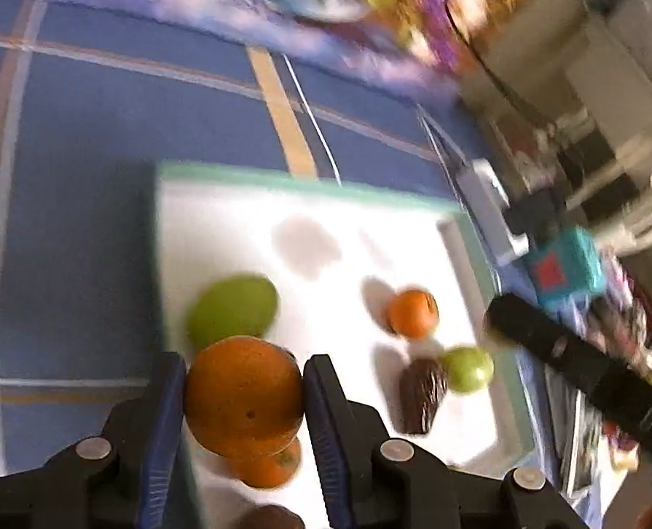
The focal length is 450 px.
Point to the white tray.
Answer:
[224,215]

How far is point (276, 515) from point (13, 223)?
7.66 inches

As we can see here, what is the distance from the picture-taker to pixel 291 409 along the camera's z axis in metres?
0.116

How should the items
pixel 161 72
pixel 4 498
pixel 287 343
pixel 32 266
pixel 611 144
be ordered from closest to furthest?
pixel 4 498
pixel 32 266
pixel 287 343
pixel 161 72
pixel 611 144

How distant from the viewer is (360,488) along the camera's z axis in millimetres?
72

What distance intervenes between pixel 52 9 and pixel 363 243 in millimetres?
307

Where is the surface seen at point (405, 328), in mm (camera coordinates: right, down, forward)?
(56, 44, 305)

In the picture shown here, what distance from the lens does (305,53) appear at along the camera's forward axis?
1.346ft

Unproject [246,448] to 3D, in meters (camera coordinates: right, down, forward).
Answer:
(-0.020, 0.050, 0.113)

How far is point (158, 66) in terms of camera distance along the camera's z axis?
29.4 centimetres

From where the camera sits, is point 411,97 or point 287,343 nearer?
point 287,343

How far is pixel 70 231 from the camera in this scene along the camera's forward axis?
0.205 m

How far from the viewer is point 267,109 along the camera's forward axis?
0.343 m

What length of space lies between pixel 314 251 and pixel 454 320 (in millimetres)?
150

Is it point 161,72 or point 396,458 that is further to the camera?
point 161,72

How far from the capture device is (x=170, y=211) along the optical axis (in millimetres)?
245

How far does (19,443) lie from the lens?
0.491ft

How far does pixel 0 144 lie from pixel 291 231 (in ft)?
0.629
